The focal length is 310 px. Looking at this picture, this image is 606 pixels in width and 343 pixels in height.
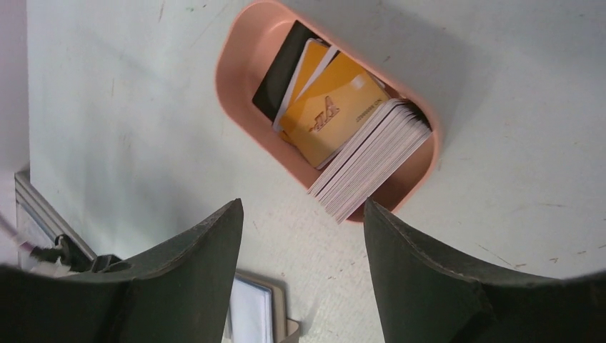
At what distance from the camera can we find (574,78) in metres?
0.18

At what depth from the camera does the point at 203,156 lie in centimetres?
35.4

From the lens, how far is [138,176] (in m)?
0.43

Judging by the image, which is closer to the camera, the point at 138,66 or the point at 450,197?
the point at 450,197

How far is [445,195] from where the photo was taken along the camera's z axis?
23.1 cm

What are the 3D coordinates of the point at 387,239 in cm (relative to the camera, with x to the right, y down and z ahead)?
(2.8, 2.4, 10.7)

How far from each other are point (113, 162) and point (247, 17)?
1.103ft

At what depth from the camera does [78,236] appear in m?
0.57

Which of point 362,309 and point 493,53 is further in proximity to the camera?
point 362,309

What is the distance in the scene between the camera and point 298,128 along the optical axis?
266 mm

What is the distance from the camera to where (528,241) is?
0.21m

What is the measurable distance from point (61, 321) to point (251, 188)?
285 millimetres

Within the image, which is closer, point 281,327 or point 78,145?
point 281,327

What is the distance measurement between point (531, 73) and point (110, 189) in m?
0.53

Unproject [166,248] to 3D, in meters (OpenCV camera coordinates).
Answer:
(-0.041, 0.022, 0.089)

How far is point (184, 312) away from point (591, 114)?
235 mm

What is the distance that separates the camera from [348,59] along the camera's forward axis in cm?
23.3
